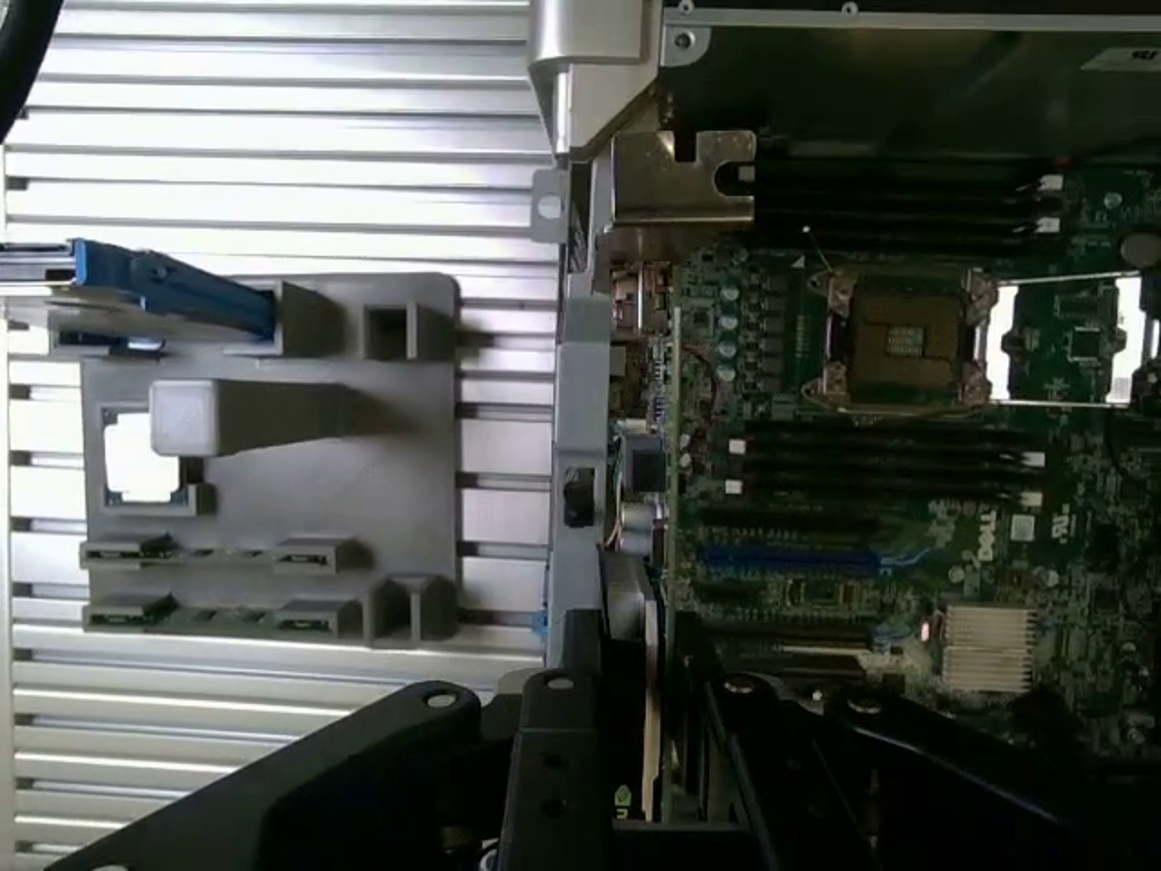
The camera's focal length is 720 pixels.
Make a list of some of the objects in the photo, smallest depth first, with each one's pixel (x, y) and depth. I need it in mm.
blue plastic part: [158, 283], 274 mm
silver heat sink: [985, 648], 365 mm
green motherboard: [935, 479], 367 mm
blue plastic part: [724, 557], 377 mm

